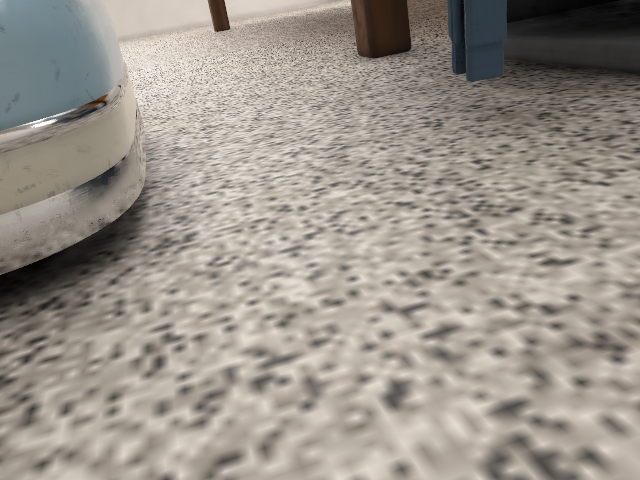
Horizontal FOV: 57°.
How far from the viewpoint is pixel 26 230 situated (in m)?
0.267

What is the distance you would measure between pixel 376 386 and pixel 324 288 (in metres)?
0.071

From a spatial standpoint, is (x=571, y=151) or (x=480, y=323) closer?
(x=480, y=323)

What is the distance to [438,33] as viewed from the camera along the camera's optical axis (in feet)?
3.622

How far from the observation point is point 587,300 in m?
0.207

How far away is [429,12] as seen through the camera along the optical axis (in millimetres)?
1657

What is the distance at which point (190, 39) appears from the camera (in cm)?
250.4

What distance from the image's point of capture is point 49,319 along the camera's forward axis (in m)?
0.262

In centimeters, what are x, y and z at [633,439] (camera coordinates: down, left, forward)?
(5.0, -7.8, 14.7)

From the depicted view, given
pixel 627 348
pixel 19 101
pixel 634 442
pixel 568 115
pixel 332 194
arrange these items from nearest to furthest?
pixel 634 442
pixel 627 348
pixel 19 101
pixel 332 194
pixel 568 115

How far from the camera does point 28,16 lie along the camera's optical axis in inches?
10.32

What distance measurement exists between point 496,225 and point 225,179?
0.702 feet

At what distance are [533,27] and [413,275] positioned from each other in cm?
57.2

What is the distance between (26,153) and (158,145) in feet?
1.038

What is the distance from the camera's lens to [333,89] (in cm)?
71.1

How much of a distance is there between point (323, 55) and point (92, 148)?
2.764 feet

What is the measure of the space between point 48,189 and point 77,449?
0.454 feet

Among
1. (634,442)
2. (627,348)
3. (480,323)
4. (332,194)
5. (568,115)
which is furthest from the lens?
(568,115)

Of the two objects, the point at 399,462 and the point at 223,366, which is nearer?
the point at 399,462

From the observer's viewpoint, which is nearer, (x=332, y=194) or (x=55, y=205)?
(x=55, y=205)

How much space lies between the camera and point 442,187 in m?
0.336

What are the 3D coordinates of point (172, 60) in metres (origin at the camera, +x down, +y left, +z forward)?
(-0.476, 0.391, 1.567)

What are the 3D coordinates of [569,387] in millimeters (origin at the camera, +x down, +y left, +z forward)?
(42, -71, 168)
